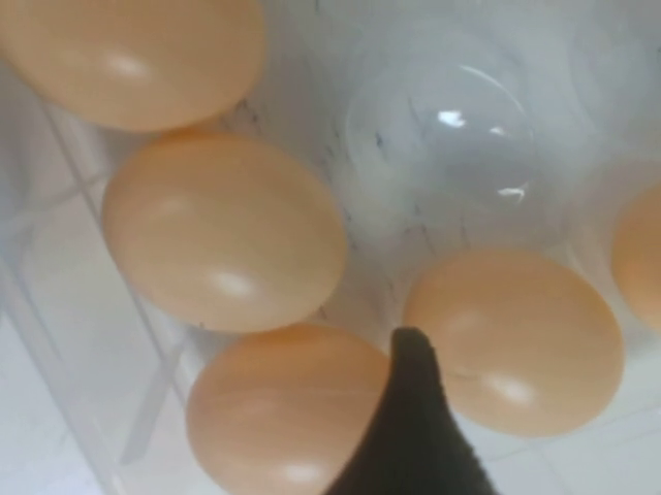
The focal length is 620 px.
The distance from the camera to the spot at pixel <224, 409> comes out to six inches.
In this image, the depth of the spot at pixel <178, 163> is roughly five inches.
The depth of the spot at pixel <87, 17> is five inches.
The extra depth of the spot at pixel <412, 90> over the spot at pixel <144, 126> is one inch.
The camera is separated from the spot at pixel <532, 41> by six inches.
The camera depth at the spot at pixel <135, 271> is five inches.
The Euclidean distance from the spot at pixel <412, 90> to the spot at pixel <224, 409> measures four inches.
